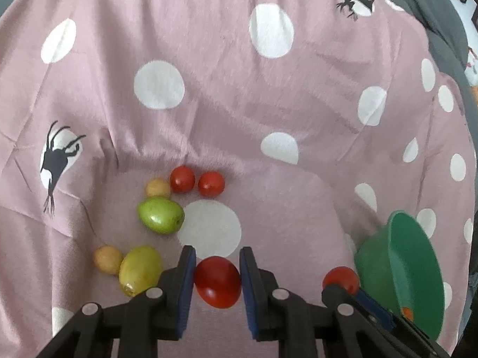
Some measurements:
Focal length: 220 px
Looking at the picture, what's the actual width of the smaller red tomato at 212,183?
The estimated width of the smaller red tomato at 212,183 is 2.9 cm.

Looking at the picture, what's the actual width of the green fruit at 160,214?
The estimated width of the green fruit at 160,214 is 4.3 cm.

Say the depth of the green fruit at 160,214.
Relative to the camera, the green fruit at 160,214 sits at a depth of 18.0 cm.

What's the camera's distance to the yellow-green fruit at 142,264?
The image puts the yellow-green fruit at 142,264 at a depth of 14.8 cm.

Report the depth value at the smaller red tomato at 212,183.
From the lens, the smaller red tomato at 212,183 is about 22.9 cm away.

